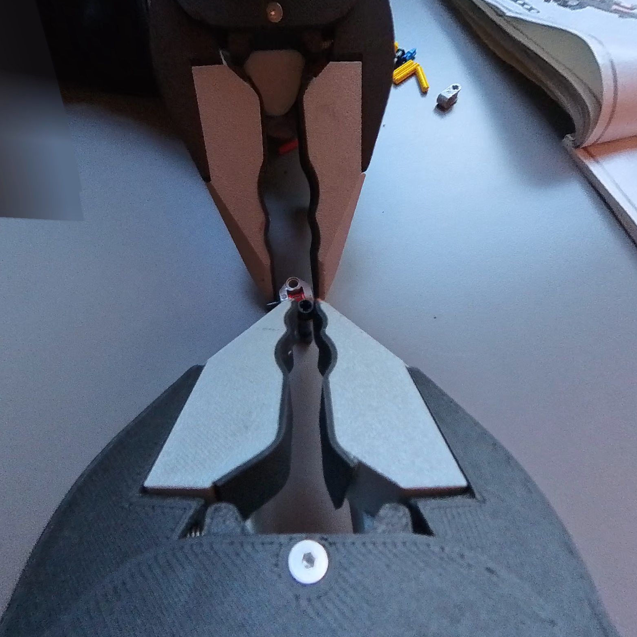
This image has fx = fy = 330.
1. Where along the depth axis is pixel (472, 143), counting from the camera? Use cm.
22.2
2. How far is pixel (597, 189) from where the picture was taken? Use cm.
20.2
3. How far back from the lens is pixel (61, 498)? Use cm.
14.2
4. Tell me how far into the scene pixel (91, 87) sits, measured from the camera. Use cm.
26.7
5. distance from camera to pixel (540, 610)? Use cm.
4.4
6. Estimate how far pixel (597, 189) lies from pixel (472, 143) in the physical scene. Use cm.
7.6
